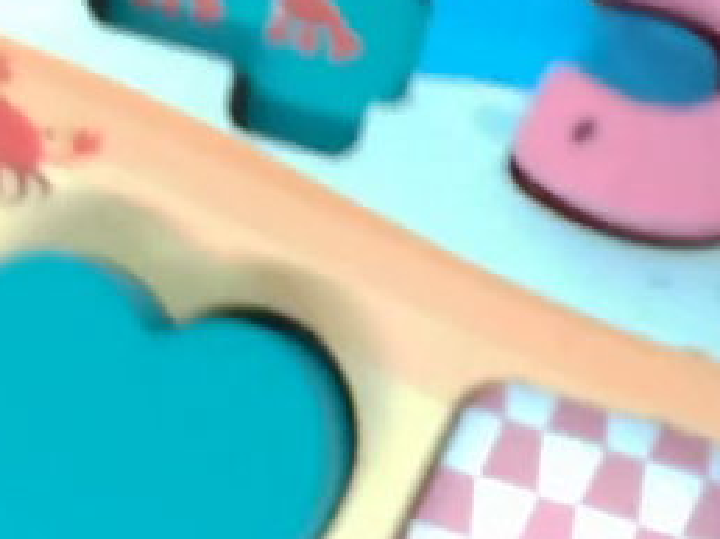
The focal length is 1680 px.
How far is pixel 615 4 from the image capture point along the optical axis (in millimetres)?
96

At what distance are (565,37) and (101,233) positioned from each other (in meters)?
0.029

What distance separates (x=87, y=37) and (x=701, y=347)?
0.132 ft

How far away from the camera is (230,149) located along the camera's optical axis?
10.0 cm

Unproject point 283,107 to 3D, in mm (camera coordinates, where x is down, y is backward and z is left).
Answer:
(-10, -102, 4)

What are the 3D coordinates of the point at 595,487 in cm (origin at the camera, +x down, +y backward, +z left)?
(1.3, -9.7, -1.4)

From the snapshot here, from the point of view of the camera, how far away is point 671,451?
0.096 meters

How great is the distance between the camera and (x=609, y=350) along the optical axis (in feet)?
0.316

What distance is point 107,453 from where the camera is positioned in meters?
0.096

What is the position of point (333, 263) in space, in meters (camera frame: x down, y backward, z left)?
(0.000, -0.099, 0.002)

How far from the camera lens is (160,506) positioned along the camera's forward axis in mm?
95

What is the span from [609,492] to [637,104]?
0.073 ft

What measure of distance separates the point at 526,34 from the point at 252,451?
2.8cm

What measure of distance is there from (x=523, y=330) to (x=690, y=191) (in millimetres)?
13

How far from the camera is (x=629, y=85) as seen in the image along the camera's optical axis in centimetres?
9.7

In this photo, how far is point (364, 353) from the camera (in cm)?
9.8

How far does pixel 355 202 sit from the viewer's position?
0.325 ft
